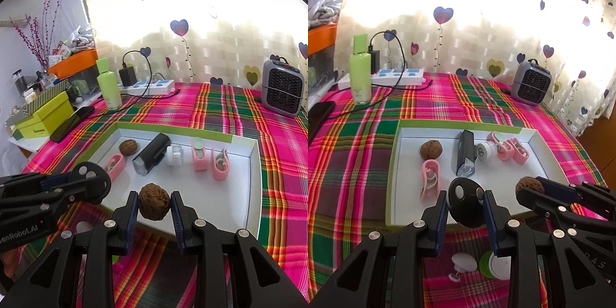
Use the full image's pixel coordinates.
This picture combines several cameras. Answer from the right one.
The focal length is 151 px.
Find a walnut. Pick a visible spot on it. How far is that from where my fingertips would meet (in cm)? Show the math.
Where the fingertips would meet: at (465, 195), depth: about 13.1 cm
Walnut: at (431, 150), depth: about 18.6 cm
Ahead = object depth - fingertip depth = 18.6 - 13.1 = 5.5 cm
Right of the fingertips: about -4.3 cm
Down from the fingertips: about -4.3 cm
Distance = sqrt(ahead^2 + right^2 + down^2) = sqrt(5.5^2 + (-4.3)^2 + (-4.3)^2) = 8.2 cm
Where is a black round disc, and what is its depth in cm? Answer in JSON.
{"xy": [464, 204], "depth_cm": 10.7}
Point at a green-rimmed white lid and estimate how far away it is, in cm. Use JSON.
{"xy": [496, 265], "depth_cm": 10.6}
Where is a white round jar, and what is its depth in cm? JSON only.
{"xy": [485, 150], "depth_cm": 20.7}
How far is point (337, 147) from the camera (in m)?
0.17
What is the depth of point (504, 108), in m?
0.37
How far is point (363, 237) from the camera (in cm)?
11.6
